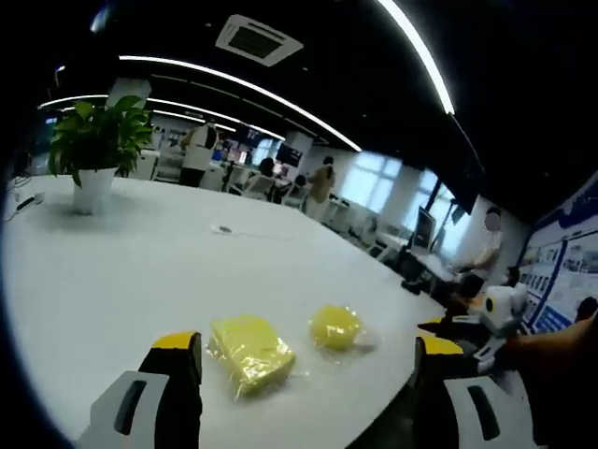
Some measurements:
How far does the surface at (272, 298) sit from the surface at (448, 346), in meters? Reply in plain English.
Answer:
Straight-line distance, the surface at (448, 346) to the surface at (272, 298): 0.324 m.
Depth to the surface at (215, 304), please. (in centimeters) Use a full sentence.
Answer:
The surface at (215, 304) is at a depth of 28.1 cm.
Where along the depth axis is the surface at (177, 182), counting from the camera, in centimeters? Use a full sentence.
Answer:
Relative to the camera, the surface at (177, 182) sits at a depth of 230.8 cm.
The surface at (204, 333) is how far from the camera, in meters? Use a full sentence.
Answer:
The range from the camera to the surface at (204, 333) is 0.220 m.
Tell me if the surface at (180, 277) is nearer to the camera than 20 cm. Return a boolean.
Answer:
False
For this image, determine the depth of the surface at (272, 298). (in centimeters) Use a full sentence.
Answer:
The surface at (272, 298) lies at roughly 36.0 cm from the camera.
